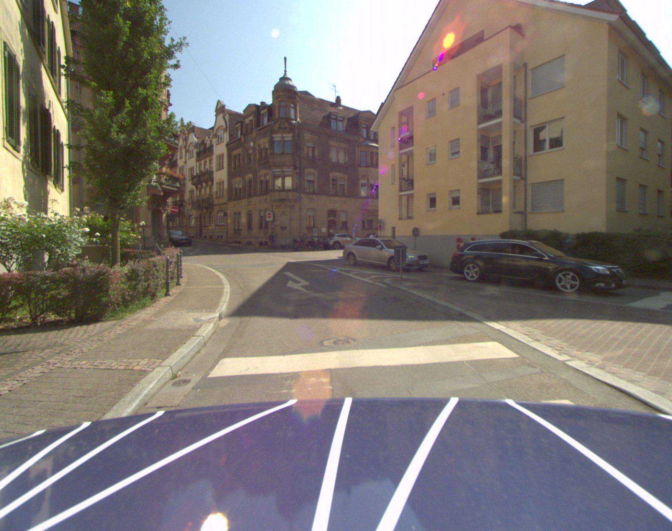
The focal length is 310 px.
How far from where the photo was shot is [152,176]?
9.77m

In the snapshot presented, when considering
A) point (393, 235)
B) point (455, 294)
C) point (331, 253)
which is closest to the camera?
point (455, 294)

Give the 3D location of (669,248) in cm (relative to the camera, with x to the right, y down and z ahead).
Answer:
(1215, -62, 1086)

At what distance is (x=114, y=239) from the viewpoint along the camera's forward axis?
9.86 m

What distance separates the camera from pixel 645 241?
10.0 meters

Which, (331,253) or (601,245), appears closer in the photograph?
(601,245)

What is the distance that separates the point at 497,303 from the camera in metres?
7.02

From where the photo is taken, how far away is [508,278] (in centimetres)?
915

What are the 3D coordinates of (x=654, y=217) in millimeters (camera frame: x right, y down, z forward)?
(16918, -2555, 15740)

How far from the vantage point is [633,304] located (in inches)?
293

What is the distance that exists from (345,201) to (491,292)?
1008 inches

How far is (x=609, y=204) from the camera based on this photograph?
12116 mm

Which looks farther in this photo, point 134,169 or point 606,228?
point 606,228

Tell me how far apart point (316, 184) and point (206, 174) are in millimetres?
17933

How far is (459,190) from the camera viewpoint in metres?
16.3

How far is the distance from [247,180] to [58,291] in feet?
101

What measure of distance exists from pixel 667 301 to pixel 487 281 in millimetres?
4252

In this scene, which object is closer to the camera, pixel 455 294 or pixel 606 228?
pixel 455 294

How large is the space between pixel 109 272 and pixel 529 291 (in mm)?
12734

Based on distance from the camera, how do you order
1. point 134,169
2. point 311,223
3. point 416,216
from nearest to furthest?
point 134,169 < point 416,216 < point 311,223

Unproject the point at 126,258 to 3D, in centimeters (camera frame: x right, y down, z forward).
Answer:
(-773, -29, 1199)

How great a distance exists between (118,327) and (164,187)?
2079cm

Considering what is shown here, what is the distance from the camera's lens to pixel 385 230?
23.6 metres
